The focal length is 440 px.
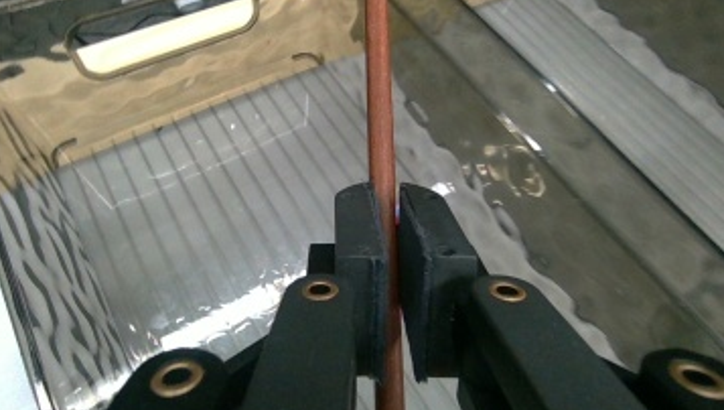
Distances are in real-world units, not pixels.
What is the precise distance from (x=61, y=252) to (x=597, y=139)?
19.4 centimetres

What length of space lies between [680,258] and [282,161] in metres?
0.165

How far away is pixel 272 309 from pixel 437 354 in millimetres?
117

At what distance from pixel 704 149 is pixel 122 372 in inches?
12.38

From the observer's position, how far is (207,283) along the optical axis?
186 millimetres

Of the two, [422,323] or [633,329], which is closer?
[422,323]

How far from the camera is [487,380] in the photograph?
0.068 m

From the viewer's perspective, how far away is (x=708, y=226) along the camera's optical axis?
0.765 feet

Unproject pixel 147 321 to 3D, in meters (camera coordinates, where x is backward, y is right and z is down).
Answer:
(-0.176, -0.087, 0.047)

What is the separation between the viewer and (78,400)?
0.115 m

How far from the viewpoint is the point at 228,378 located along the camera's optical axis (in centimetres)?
5.7

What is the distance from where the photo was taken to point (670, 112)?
0.875 ft

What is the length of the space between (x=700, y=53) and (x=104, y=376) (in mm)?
330

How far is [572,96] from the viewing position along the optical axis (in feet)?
0.867

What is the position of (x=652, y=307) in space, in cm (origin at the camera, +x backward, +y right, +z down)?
(-13.6, 8.7, 3.1)

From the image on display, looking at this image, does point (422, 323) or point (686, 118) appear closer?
point (422, 323)

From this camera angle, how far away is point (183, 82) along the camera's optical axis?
22.0cm

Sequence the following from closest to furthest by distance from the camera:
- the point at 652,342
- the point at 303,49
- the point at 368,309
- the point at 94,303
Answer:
the point at 368,309, the point at 652,342, the point at 94,303, the point at 303,49

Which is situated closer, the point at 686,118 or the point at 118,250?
the point at 118,250

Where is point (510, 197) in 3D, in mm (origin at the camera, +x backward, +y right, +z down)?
(-169, 56, -3)

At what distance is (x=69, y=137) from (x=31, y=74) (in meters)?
0.038

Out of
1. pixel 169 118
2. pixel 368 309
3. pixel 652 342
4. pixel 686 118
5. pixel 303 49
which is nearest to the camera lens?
pixel 368 309

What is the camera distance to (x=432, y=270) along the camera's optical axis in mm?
78
